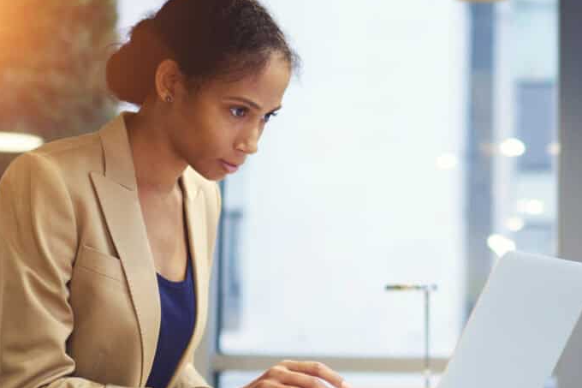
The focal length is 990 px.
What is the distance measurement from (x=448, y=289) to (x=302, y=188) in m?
0.77

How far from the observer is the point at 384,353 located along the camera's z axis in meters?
4.23

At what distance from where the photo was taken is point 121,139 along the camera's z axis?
172 centimetres

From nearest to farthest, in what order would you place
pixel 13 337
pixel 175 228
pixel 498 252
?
pixel 13 337, pixel 175 228, pixel 498 252

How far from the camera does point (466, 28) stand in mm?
4324

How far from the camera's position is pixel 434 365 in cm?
409

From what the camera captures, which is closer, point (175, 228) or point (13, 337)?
point (13, 337)

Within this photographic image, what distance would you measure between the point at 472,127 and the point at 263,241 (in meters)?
1.04

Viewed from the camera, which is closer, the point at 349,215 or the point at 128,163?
the point at 128,163

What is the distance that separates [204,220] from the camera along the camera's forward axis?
196 cm

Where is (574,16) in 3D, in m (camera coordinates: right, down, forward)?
(1.19, -0.74, 4.14)

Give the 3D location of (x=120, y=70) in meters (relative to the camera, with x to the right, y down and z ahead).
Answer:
(-0.33, -0.24, 1.92)

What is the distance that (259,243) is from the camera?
4.38m

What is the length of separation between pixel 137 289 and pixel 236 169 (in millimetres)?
339

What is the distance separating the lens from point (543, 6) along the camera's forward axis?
169 inches

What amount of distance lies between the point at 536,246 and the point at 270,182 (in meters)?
1.18

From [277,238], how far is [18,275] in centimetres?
291

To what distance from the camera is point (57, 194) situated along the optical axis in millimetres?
1567

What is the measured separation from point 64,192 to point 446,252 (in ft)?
9.43

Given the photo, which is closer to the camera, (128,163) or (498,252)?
(128,163)

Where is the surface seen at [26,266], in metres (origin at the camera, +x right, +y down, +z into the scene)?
(-0.40, 0.11, 1.50)

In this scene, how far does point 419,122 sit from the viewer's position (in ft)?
14.2

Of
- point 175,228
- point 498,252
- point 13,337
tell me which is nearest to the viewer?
point 13,337
